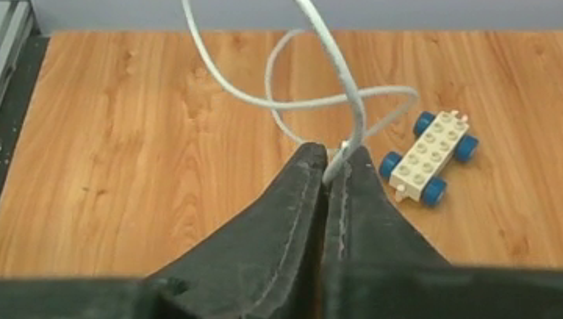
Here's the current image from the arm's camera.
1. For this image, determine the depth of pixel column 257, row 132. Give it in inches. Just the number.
26.7
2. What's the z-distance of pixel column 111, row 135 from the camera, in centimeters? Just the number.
67.6
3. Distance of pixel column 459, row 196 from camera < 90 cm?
Yes
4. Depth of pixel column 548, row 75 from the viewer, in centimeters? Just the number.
72.4
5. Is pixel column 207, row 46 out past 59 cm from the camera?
Yes
